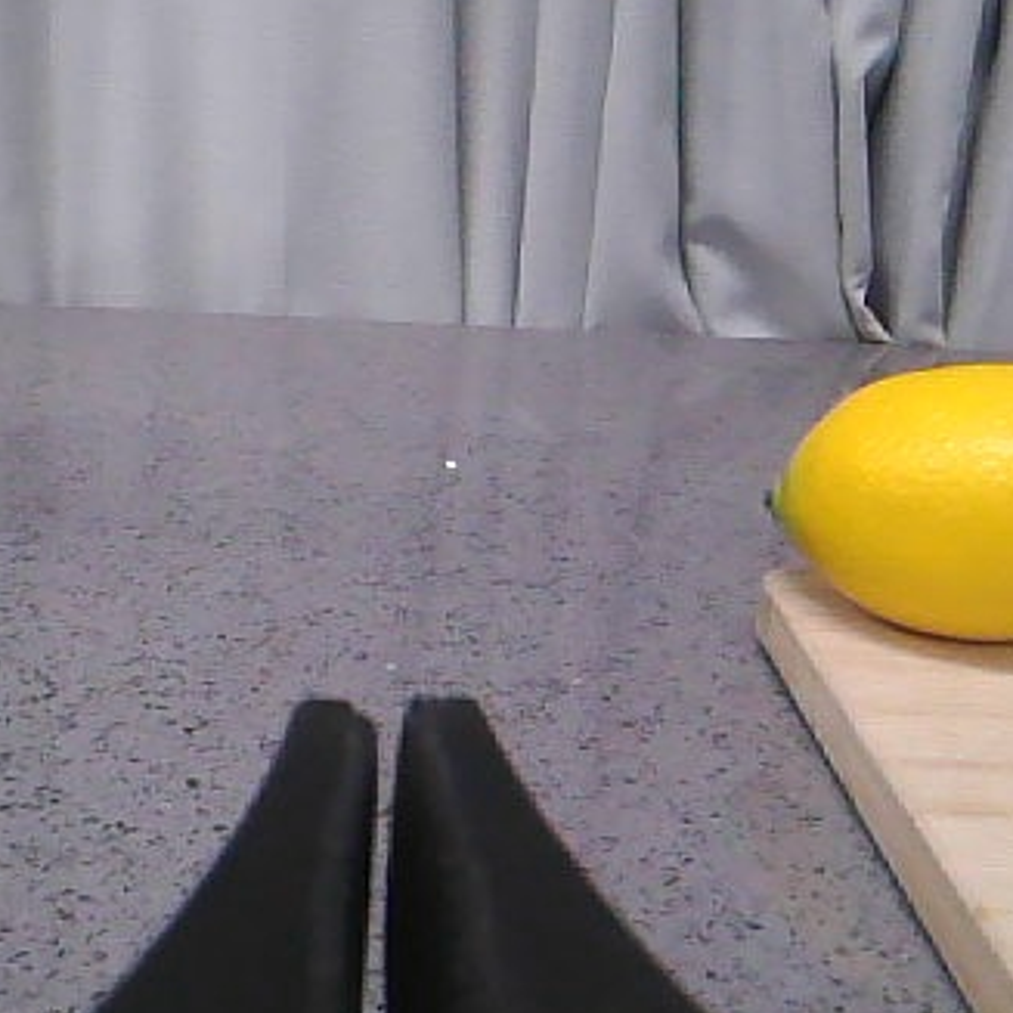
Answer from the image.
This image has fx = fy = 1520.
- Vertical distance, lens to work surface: 18.0 centimetres.
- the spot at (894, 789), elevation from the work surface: 1.9 centimetres.
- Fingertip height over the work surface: 11.5 centimetres.
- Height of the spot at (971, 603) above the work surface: 3.7 centimetres.
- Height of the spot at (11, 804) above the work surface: 0.0 centimetres.
